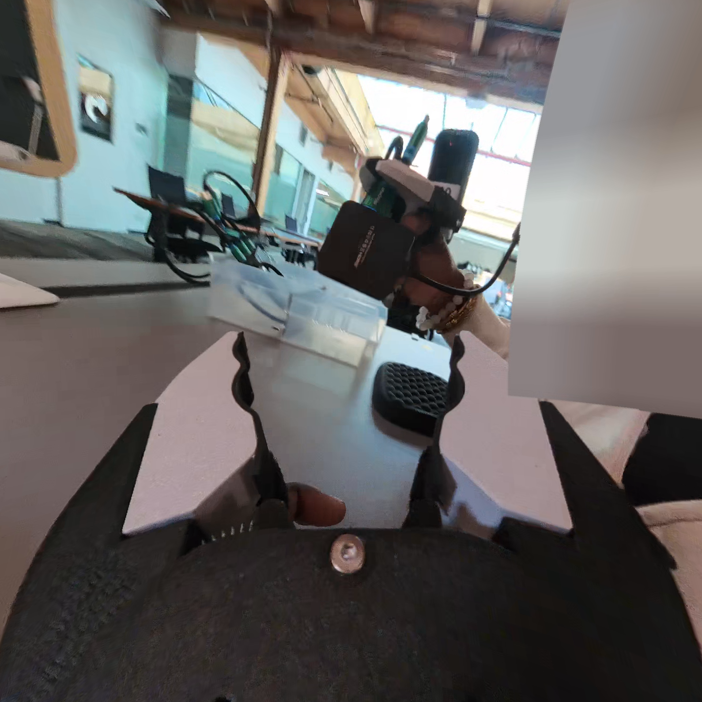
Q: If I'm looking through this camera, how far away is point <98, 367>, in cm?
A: 28.3 centimetres
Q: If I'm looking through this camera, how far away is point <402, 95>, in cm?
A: 453.1 centimetres
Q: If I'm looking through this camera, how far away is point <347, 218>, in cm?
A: 20.9 centimetres
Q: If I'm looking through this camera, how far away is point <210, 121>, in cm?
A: 482.4 centimetres
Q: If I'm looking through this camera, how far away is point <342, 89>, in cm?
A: 493.5 centimetres
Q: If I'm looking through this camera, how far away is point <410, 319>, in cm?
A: 140.9 centimetres
